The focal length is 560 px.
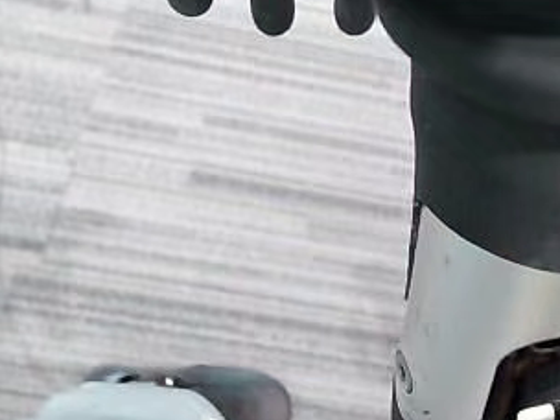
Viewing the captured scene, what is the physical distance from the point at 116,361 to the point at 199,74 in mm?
315

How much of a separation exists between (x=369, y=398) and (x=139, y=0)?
513 mm

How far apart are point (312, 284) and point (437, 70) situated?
1.700ft

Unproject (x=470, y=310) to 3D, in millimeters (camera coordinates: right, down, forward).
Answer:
(32, 17, 93)

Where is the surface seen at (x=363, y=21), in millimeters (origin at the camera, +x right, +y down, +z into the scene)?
(27, -61, 174)

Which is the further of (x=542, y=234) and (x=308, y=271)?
(x=308, y=271)

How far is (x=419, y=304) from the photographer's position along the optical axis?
105 millimetres

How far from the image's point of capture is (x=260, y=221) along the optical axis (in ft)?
1.95

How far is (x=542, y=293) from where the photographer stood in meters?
0.09

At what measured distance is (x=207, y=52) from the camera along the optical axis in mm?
648

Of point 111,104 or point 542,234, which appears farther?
point 111,104

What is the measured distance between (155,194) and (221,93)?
0.14m

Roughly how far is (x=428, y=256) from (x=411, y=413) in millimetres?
43

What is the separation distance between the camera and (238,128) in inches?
24.52

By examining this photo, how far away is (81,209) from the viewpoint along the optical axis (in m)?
0.59

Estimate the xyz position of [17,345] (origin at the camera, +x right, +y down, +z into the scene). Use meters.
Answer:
(-0.244, 0.125, 0.561)

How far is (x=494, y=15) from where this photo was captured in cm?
6.2

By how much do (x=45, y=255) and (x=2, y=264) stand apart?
3.9cm

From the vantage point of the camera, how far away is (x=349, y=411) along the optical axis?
549 millimetres

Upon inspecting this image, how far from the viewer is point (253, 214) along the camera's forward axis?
597 millimetres

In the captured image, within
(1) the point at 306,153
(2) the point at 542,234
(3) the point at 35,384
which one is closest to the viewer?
(2) the point at 542,234

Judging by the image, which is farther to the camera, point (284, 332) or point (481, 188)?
point (284, 332)

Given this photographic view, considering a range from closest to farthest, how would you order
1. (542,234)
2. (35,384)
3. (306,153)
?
(542,234) < (35,384) < (306,153)
